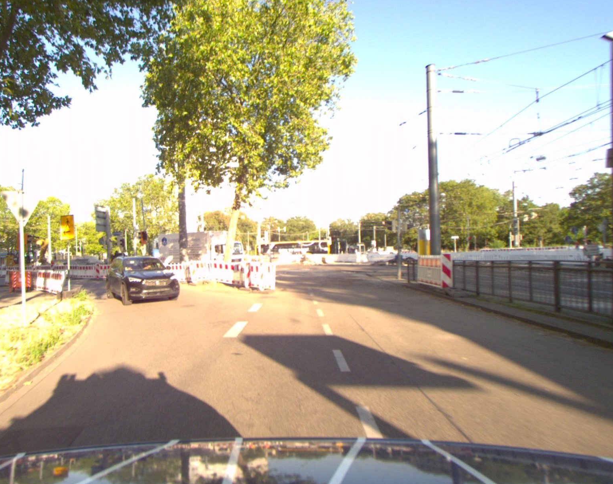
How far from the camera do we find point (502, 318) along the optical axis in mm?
8111

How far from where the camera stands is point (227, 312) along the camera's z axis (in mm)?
9961

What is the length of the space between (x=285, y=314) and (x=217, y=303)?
3.34 m

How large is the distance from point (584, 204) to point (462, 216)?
20.1 m

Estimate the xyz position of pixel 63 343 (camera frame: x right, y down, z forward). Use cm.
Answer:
(-460, 191, 605)

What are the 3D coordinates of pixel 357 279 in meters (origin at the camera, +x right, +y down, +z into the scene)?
(2.45, 1.99, 20.02)

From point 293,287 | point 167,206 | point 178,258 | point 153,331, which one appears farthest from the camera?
point 167,206

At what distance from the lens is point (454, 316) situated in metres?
8.81

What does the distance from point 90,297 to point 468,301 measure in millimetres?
14152

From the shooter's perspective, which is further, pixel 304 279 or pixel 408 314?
pixel 304 279

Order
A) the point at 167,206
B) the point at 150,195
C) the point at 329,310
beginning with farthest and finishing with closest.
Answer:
the point at 167,206, the point at 150,195, the point at 329,310

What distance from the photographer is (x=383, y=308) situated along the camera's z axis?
32.8 ft

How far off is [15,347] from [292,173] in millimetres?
17521

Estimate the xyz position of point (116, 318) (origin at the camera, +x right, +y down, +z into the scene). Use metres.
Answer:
(-5.36, 2.14, 9.28)

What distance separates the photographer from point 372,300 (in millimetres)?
11658

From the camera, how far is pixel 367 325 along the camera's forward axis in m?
7.90

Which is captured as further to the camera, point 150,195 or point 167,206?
point 167,206

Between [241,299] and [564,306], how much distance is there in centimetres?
850

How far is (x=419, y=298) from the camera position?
1198 centimetres

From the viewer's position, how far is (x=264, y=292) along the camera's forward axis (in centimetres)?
1354

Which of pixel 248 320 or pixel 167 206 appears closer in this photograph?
pixel 248 320

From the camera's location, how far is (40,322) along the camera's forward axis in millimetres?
7272

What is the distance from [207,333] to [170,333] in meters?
0.83
